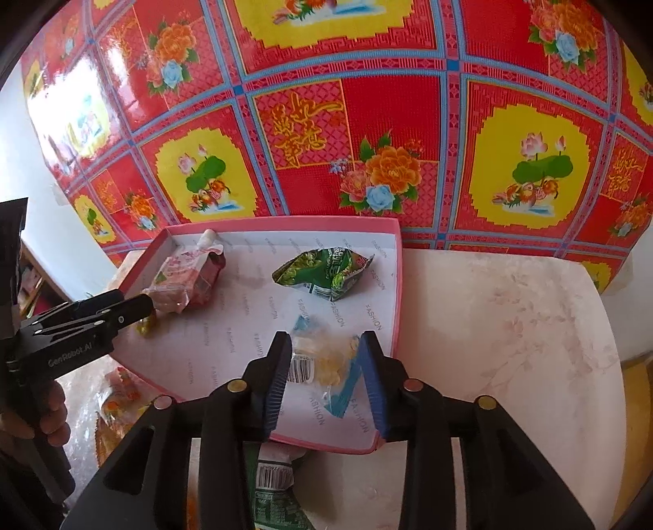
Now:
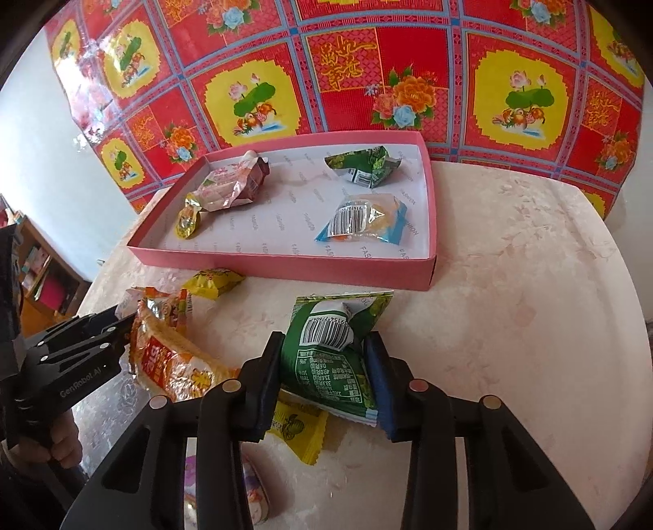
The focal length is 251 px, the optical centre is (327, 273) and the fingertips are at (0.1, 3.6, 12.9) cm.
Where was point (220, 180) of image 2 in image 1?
[172, 276]
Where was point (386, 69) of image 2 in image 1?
[356, 138]
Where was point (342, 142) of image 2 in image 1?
[306, 228]
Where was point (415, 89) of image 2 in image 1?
[394, 164]
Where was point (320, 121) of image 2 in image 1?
[280, 203]
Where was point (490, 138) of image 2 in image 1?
[488, 220]
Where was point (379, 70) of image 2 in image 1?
[347, 140]
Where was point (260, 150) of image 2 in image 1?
[219, 230]
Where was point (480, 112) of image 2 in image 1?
[478, 189]
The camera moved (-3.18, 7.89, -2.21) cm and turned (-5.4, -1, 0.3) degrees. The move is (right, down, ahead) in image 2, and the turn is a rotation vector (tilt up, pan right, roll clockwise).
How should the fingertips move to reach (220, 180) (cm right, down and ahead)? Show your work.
In image 1: (172, 276)
Lens distortion: too large to triangulate
Estimated depth ≈ 22.1 cm
Right of the camera ≈ -10.7 cm
Down from the camera ≈ -9.3 cm
From the fingertips = (right, down, depth) − fingertips = (-10.7, -9.3, 22.1) − (0.1, 3.6, 12.9) = (-10.8, -12.9, 9.2) cm
Would the fingertips close on that exact spot? no
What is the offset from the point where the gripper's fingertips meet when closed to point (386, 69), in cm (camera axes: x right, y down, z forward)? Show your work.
In image 1: (356, 138)
Lens distortion: too large to triangulate
Estimated depth ≈ 16.9 cm
Right of the camera ≈ 5.4 cm
Down from the camera ≈ -18.8 cm
From the fingertips = (right, down, depth) − fingertips = (5.4, -18.8, 16.9) − (0.1, 3.6, 12.9) = (5.3, -22.4, 4.0) cm
Would the fingertips close on that exact spot? no
